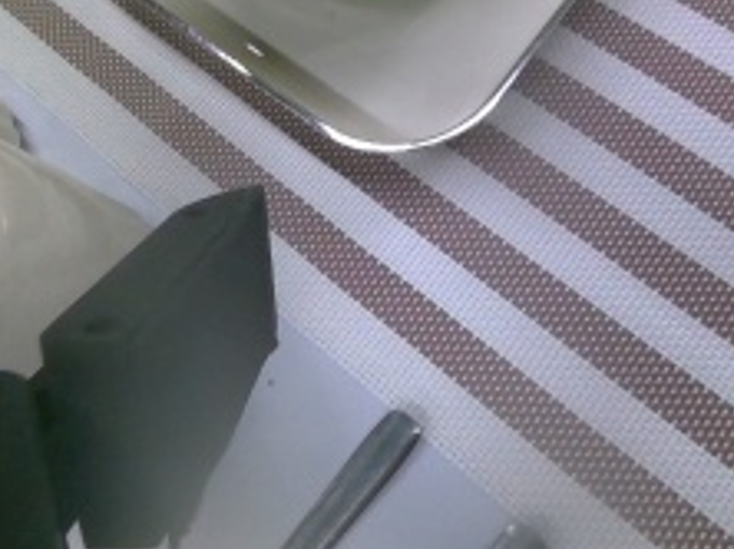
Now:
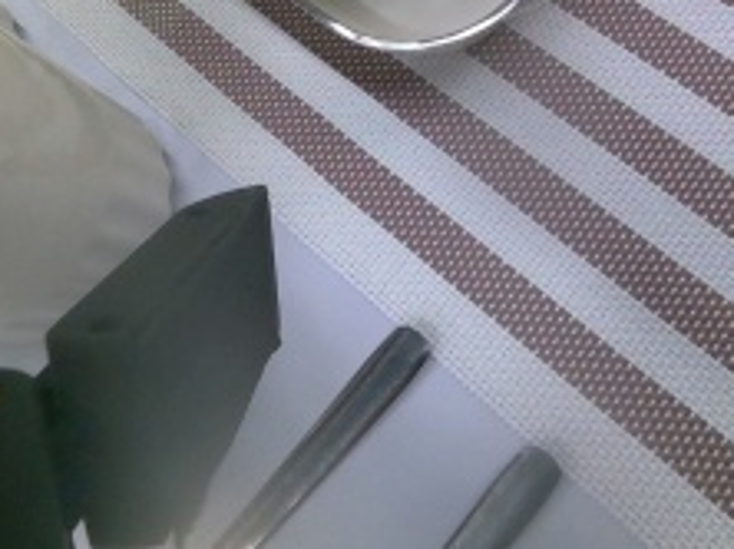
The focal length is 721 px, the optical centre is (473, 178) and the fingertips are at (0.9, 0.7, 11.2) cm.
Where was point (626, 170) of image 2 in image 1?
[599, 256]
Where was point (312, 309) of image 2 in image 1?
[310, 393]
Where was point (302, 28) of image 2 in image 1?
[293, 127]
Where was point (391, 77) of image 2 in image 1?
[381, 173]
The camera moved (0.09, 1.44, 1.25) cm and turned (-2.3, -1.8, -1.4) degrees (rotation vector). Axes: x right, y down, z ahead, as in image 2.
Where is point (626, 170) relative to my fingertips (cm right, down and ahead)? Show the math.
Match in image 1: (599, 256)
Lens distortion: small
Without the rotation = (599, 256) rotated by (2.3, 1.8, 1.4) degrees = (620, 231)
Shift in y = 231 − 170 = 61 px
Pixels from centre = 231 − 178 = 53 px
Depth = (focal length × move down − pixels from centre × move ahead) / shift = (721 × 1.44 − 53 × 1.25) / 61 = (1038.24 − 66.25) / 61 = 971.99 / 61 = 15.9 cm
Right of the camera = (x − centre x) × depth / focal length = (626 − 473) × 15.9 / 721 = 3.4 cm
Down from the camera = (y − centre y) × depth / focal length = (170 − 178) × 15.9 / 721 = -0.2 cm
From the fingertips = (right, down, depth) − fingertips = (3.4, -0.2, 15.9) − (0.9, 0.7, 11.2) = (2.5, -0.9, 4.7) cm
Is that point where the fingertips would close? no
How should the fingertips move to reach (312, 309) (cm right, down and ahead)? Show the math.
Match in image 1: (310, 393)
Lens distortion: small
Without the rotation = (310, 393) rotated by (2.3, 1.8, 1.4) degrees = (331, 357)
Shift in y = 357 − 309 = 48 px
Pixels from centre = 357 − 178 = 179 px
Depth = (focal length × move down − pixels from centre × move ahead) / shift = (721 × 1.44 − 179 × 1.25) / 48 = (1038.24 − 223.75) / 48 = 814.49 / 48 = 17.0 cm
Right of the camera = (x − centre x) × depth / focal length = (312 − 473) × 17.0 / 721 = -3.8 cm
Down from the camera = (y − centre y) × depth / focal length = (309 − 178) × 17.0 / 721 = 3.1 cm
From the fingertips = (right, down, depth) − fingertips = (-3.8, 3.1, 17.0) − (0.9, 0.7, 11.2) = (-4.7, 2.4, 5.8) cm
Is that point where the fingertips would close? no
